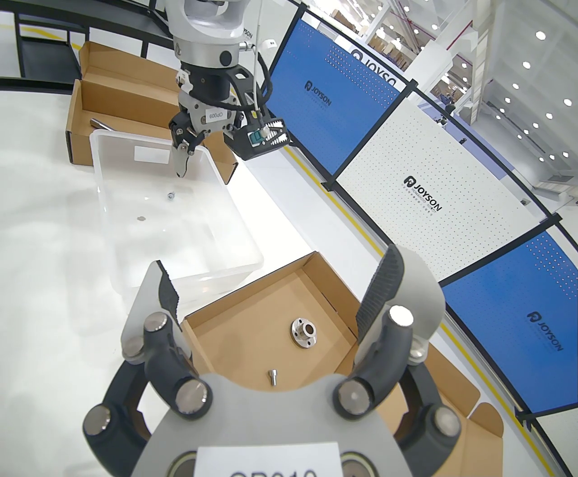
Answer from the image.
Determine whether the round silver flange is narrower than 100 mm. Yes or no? Yes
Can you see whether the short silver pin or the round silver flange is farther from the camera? round silver flange
